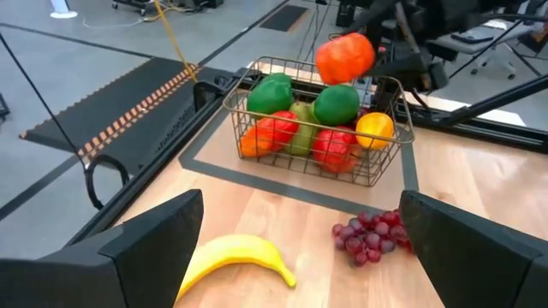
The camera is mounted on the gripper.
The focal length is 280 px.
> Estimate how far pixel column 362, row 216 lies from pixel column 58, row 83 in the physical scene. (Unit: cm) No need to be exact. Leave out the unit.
285
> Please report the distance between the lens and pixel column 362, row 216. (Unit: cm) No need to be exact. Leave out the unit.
37
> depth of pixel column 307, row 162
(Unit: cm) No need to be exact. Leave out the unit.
51
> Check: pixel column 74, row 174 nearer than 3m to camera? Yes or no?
yes
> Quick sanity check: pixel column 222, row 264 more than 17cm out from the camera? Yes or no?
yes
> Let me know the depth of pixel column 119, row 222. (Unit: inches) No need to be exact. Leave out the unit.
15
